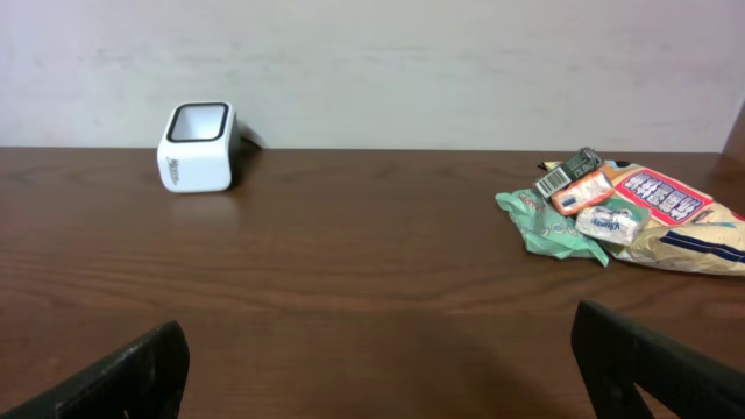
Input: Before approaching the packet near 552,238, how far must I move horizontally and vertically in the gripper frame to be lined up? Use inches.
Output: right: 7.0 / down: 4.2
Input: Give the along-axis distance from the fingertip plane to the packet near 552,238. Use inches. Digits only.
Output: 9.9
